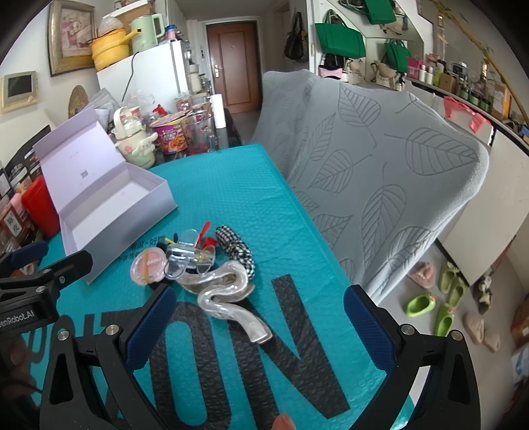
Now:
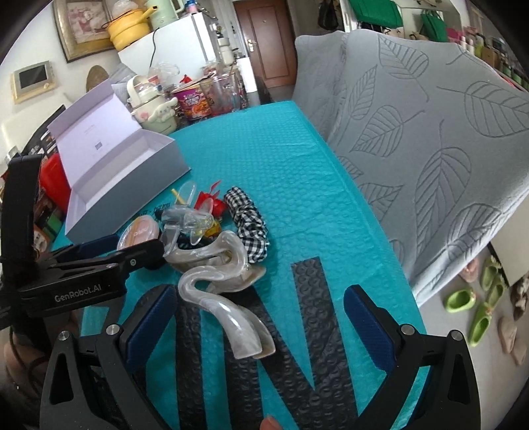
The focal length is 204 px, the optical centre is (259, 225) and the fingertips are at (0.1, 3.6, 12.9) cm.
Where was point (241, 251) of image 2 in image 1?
[244, 273]
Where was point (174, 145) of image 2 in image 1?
[165, 186]
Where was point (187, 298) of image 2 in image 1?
[208, 309]
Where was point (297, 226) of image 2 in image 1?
[272, 253]
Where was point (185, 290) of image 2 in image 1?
[205, 303]
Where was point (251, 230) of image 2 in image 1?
[244, 258]
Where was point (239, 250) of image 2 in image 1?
[243, 273]
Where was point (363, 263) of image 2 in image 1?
[320, 276]
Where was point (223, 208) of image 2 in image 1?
[215, 242]
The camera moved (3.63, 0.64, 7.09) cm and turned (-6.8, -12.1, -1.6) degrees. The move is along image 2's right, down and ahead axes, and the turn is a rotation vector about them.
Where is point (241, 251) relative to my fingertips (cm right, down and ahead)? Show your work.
In image 1: (244, 273)
Lens distortion: small
Without the rotation = (244, 273) rotated by (6.8, 12.1, 1.6) degrees = (286, 248)
Shift in x = 286 − 241 = 45 px
Pixels from centre = 286 − 259 = 27 px
Depth = (focal length × move right − pixels from centre × move ahead) / shift = (204 × 3.63 − 27 × 7.09) / 45 = (740.52 − 191.43) / 45 = 549.09 / 45 = 12.2 cm
Right of the camera = (x − centre x) × depth / focal length = (241 − 259) × 12.2 / 204 = -1.1 cm
Down from the camera = (y − centre y) × depth / focal length = (251 − 225) × 12.2 / 204 = 1.6 cm
Offset = (right, down, depth) − fingertips = (-1.1, 1.6, 12.2) − (0.1, 3.6, 12.9) = (-1.2, -2.0, -0.7) cm
Between the fingers? no
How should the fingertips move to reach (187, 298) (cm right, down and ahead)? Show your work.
In image 1: (208, 309)
Lens distortion: small
Without the rotation = (208, 309) rotated by (6.8, 12.1, 1.6) degrees = (251, 279)
Shift in x = 251 − 187 = 64 px
Pixels from centre = 251 − 259 = -8 px
Depth = (focal length × move right − pixels from centre × move ahead) / shift = (204 × 3.63 − (-8) × 7.09) / 64 = (740.52 − (-56.72)) / 64 = 797.24 / 64 = 12.5 cm
Right of the camera ≈ -4.9 cm
Down from the camera ≈ 4.9 cm
Offset = (right, down, depth) − fingertips = (-4.9, 4.9, 12.5) − (0.1, 3.6, 12.9) = (-5.0, 1.3, -0.4) cm
Between the fingers? maybe
